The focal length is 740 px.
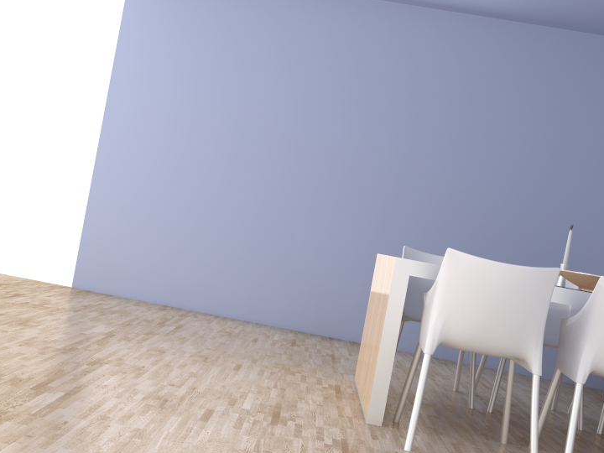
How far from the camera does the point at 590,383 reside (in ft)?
19.2

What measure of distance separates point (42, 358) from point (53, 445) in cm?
115

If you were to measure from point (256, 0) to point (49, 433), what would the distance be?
447cm

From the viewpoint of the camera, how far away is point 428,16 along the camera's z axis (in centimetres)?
592

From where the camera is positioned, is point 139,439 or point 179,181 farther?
point 179,181

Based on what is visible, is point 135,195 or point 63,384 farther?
point 135,195

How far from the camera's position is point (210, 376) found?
3.53 meters

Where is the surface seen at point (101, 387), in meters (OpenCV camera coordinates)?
(-0.79, 0.64, 2.90)

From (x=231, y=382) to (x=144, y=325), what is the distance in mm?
1398

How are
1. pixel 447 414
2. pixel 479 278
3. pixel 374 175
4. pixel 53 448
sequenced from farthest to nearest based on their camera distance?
pixel 374 175 → pixel 447 414 → pixel 479 278 → pixel 53 448

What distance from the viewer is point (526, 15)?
5.73 m

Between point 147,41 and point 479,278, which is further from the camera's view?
point 147,41

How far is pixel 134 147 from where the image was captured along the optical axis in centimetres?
595

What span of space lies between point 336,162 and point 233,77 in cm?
107

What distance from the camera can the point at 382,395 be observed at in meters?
3.18

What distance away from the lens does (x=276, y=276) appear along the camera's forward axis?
591 cm

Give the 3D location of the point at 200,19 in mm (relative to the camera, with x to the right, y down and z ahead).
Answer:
(-816, -1667, 5964)

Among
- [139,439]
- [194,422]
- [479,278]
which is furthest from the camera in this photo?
[479,278]

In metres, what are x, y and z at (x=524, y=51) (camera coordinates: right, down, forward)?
(1.73, -1.37, 5.90)

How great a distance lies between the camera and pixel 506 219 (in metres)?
5.88

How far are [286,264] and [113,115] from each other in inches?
72.8

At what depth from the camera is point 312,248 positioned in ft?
19.4

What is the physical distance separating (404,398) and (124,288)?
3.24 m
